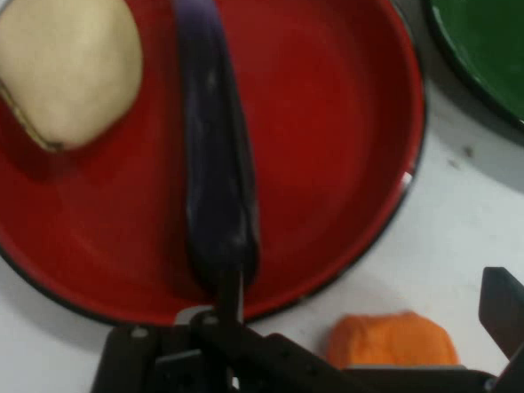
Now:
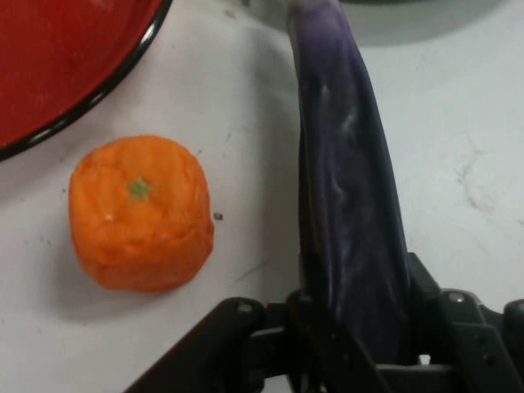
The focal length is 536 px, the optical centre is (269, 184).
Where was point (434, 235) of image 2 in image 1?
out of view
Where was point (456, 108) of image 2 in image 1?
out of view
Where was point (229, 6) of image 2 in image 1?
[452, 156]
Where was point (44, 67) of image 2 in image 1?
[285, 204]
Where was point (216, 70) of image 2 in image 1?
[440, 219]
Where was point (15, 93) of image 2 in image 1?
[261, 227]
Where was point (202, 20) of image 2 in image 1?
[426, 168]
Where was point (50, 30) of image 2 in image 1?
[290, 169]
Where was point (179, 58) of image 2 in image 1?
[406, 204]
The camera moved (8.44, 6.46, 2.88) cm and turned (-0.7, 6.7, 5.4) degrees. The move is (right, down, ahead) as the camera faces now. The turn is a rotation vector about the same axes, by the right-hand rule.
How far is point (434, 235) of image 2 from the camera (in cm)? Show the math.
In image 1: out of view, so can't triangulate
Depth ≈ 24.4 cm
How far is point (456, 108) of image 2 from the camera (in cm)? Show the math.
In image 1: out of view, so can't triangulate
Depth ≈ 26.4 cm
